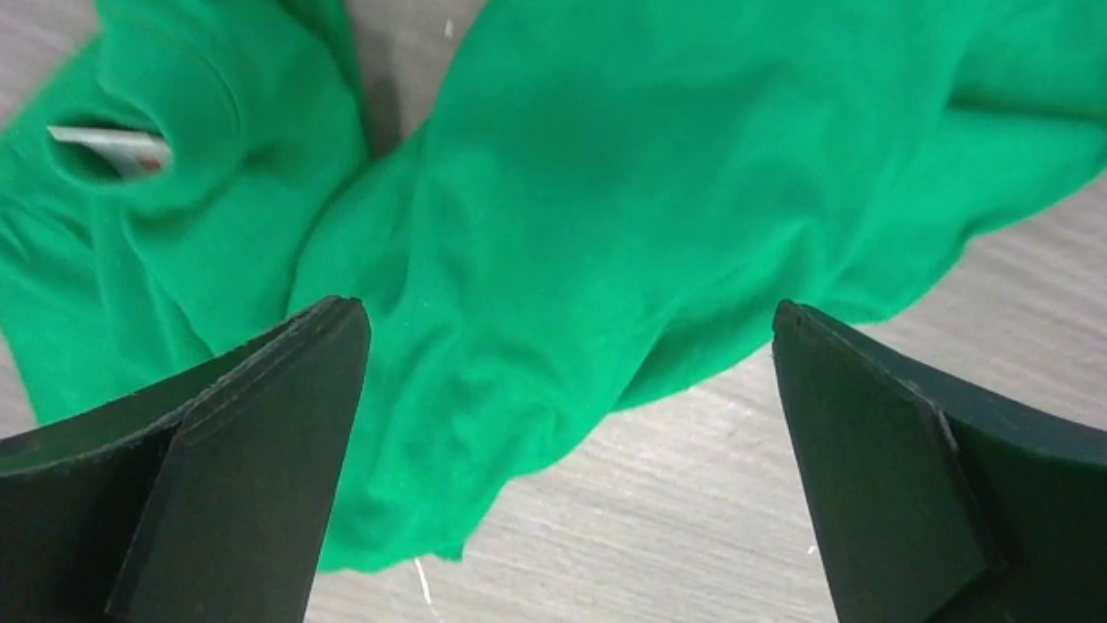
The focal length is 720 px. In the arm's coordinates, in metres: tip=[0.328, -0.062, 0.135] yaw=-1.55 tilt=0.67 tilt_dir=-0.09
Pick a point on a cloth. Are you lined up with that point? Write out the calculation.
Cloth: at (791, 57)
Going straight down, the gripper lands at: (551, 244)
Offset right in the image ≈ 0.073 m
Offset up in the image ≈ 0.054 m
Image right, in the arm's axes = (cos(yaw), sin(yaw)) = (cos(-1.55), sin(-1.55)) = (0.021, -1.000)
Image up, in the arm's axes = (-sin(yaw), cos(yaw)) = (1.000, 0.021)
Move = offset right × image right + offset up × image up = 0.073 × (0.021, -1.000) + 0.054 × (1.000, 0.021) = (0.056, -0.072) m
Target = tip + move = (0.328, -0.062) + (0.056, -0.072) = (0.384, -0.134) m
Distance to move = √(0.056² + (-0.072)²) = 0.091 m
Lined up (within 0.02 m)? 0.091 ≥ 0.02, so no
